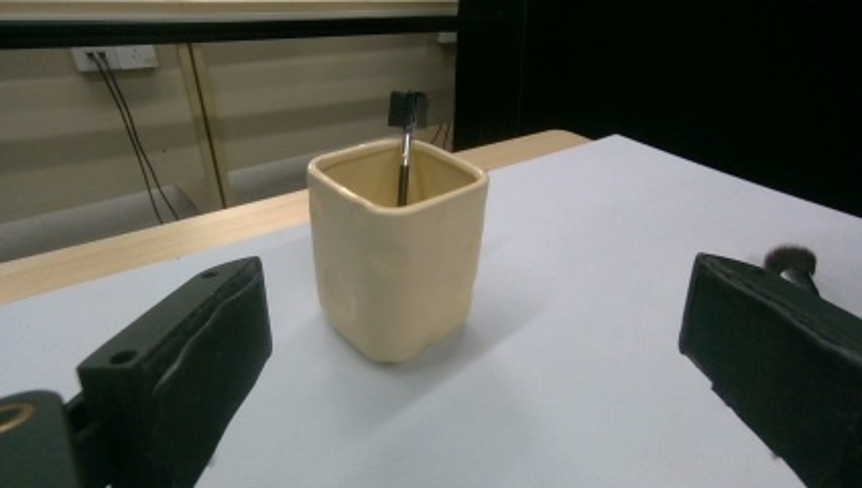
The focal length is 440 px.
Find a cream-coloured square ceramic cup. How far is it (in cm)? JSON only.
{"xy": [397, 253], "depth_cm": 21.3}
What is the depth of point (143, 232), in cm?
40.2
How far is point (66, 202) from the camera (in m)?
1.14
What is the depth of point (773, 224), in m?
0.45
